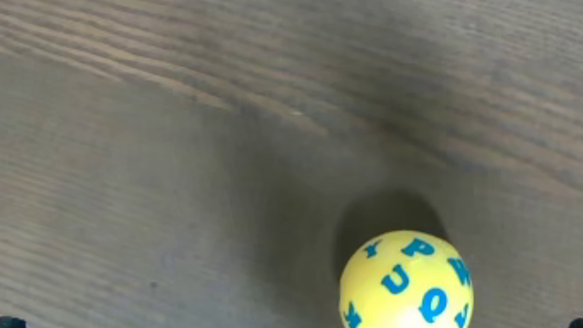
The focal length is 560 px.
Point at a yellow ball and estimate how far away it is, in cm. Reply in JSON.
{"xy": [406, 286], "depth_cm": 24.9}
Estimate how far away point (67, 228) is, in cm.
32.6
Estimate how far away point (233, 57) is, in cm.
37.0
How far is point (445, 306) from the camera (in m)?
0.25
